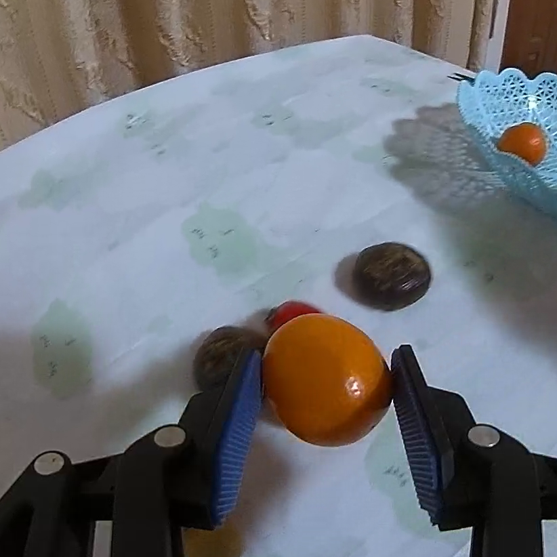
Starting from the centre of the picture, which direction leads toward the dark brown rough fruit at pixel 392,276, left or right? Right
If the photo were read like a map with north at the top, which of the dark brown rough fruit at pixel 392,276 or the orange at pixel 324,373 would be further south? The orange
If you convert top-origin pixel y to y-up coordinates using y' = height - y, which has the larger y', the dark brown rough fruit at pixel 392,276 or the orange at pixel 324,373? The dark brown rough fruit
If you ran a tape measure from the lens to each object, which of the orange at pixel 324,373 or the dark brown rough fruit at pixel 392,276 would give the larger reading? The dark brown rough fruit
